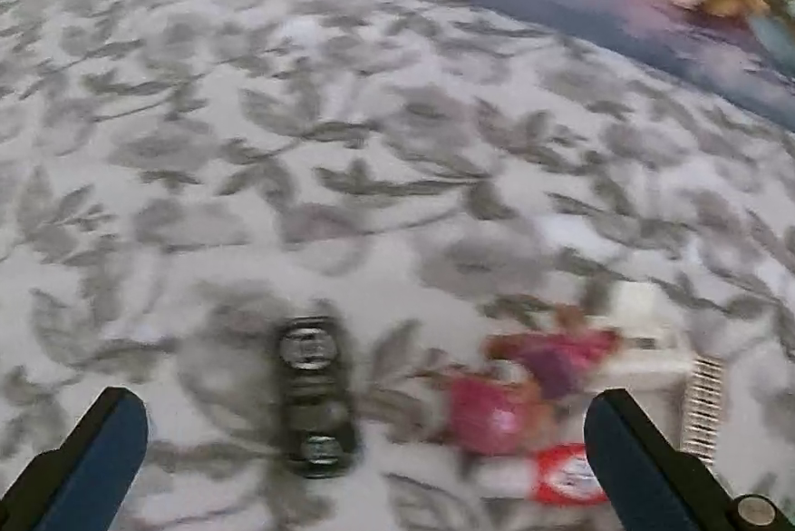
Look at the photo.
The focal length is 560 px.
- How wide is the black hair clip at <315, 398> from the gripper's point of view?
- 3.0 centimeters
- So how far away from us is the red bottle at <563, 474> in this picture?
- 20.8 centimeters
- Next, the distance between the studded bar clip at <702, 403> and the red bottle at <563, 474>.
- 8.7 centimeters
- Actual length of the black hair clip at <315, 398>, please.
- 7.1 centimeters
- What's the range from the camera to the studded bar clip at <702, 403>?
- 22.9 centimeters
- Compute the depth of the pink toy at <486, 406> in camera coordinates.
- 21.1 centimeters
